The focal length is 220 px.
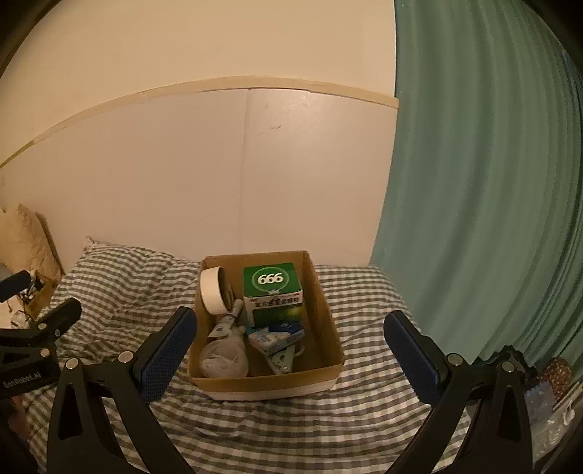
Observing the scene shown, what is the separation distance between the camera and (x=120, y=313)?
363 mm

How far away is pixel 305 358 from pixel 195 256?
381 mm

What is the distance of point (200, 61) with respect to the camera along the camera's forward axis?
341 millimetres

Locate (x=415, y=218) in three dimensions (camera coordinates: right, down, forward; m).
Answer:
(0.339, -0.068, 0.552)

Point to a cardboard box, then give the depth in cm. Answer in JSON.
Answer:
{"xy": [330, 328], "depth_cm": 27.2}

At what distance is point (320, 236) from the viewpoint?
20.73 inches

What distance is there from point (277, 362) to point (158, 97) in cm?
58.4

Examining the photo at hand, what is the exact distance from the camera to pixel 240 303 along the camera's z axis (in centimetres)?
38.6

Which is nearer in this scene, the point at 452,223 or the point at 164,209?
the point at 164,209

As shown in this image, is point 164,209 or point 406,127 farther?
point 164,209

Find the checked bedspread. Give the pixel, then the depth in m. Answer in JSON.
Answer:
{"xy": [364, 408], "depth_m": 0.238}

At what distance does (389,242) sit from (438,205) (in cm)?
20.5

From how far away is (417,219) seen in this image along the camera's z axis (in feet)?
1.82

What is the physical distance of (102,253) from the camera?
433 millimetres

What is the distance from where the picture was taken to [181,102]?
382mm

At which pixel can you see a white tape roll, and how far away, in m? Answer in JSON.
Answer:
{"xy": [213, 292], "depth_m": 0.311}

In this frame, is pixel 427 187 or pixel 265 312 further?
pixel 427 187

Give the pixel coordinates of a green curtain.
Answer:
(485, 182)

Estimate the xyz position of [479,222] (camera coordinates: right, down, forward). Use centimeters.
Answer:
(60.4, -6.7, 54.1)

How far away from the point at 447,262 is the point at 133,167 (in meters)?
0.99

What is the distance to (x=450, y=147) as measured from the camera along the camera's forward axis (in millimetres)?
473
